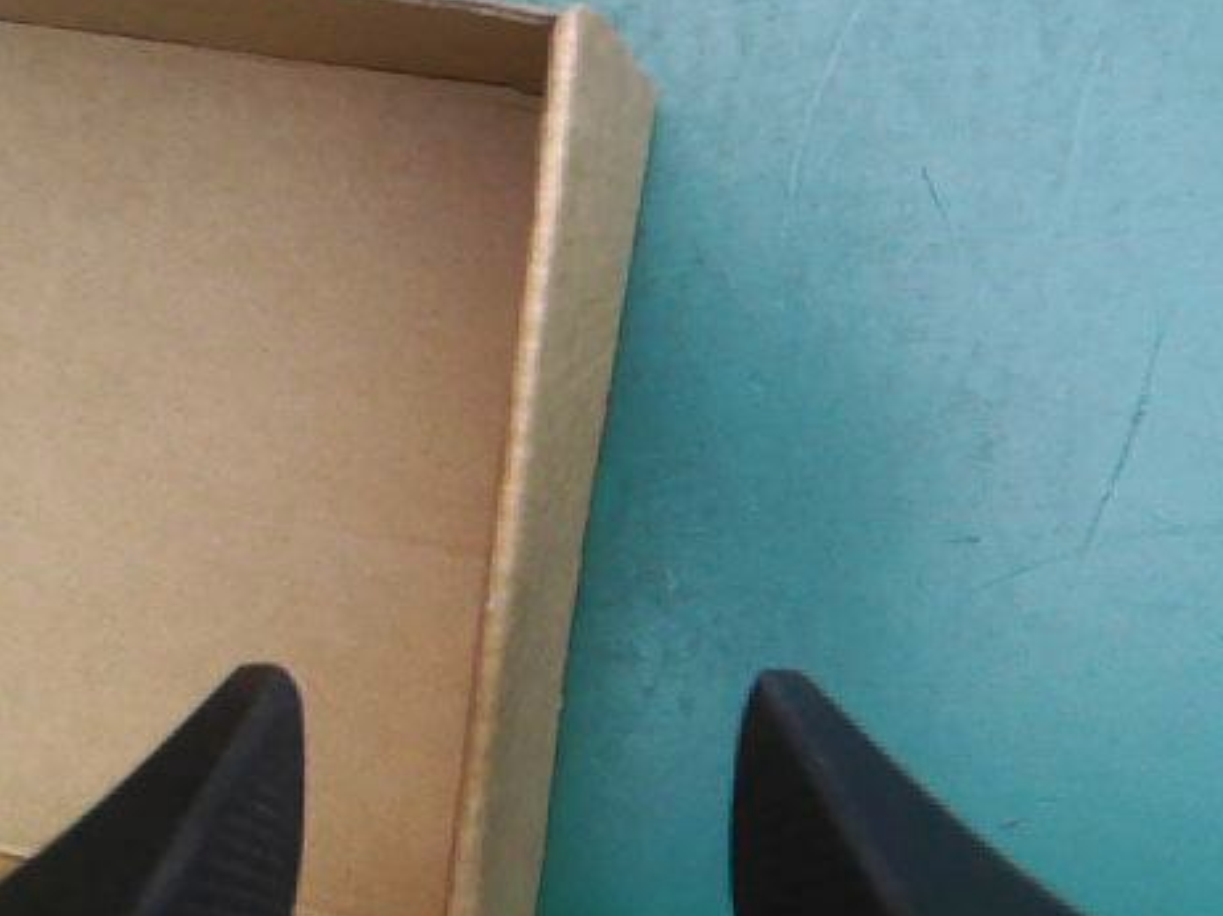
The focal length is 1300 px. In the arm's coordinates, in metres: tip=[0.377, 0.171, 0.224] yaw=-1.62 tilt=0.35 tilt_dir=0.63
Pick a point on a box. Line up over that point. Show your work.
Box: at (138, 308)
Where the gripper would land: (664, 521)
Offset right in the image ≈ -0.107 m
Offset up in the image ≈ 0.040 m
Image right, in the arm's axes = (cos(yaw), sin(yaw)) = (cos(-1.62), sin(-1.62)) = (-0.049, -0.999)
Image up, in the arm's axes = (-sin(yaw), cos(yaw)) = (0.999, -0.049)
Move = offset right * image right + offset up * image up = -0.107 * (-0.049, -0.999) + 0.040 * (0.999, -0.049) = (0.045, 0.105) m
Goal = tip + move = (0.377, 0.171) + (0.045, 0.105) = (0.422, 0.276) m
Length of the move = sqrt(0.045^2 + 0.105^2) = 0.114 m
Already lined up (within 0.02 m)? 0.114 >= 0.02, so no
